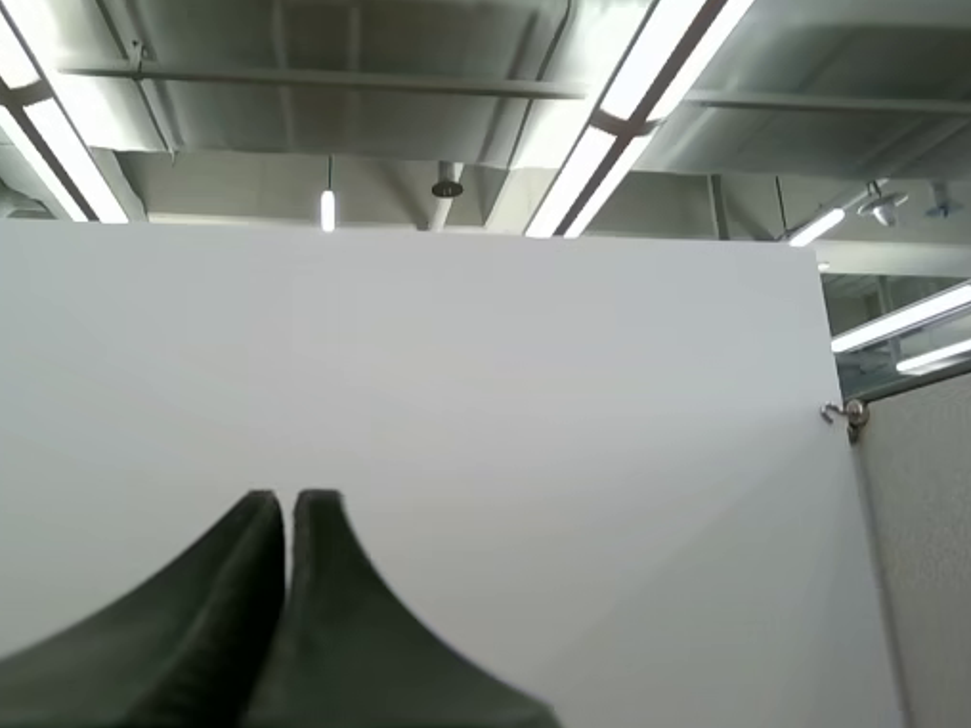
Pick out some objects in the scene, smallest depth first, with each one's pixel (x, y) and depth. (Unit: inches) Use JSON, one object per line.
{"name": "metal clamp", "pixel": [855, 413], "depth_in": 22.2}
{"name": "fluorescent ceiling light", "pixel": [593, 146], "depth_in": 88.9}
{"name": "fluorescent ceiling light", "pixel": [50, 119], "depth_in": 94.1}
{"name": "fluorescent ceiling light", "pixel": [595, 203], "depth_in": 101.4}
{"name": "ceiling spotlight", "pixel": [882, 207], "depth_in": 104.6}
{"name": "ceiling spotlight", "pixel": [943, 205], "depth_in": 105.9}
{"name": "fluorescent ceiling light", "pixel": [805, 235], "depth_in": 113.3}
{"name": "ceiling spotlight", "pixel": [448, 186], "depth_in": 121.0}

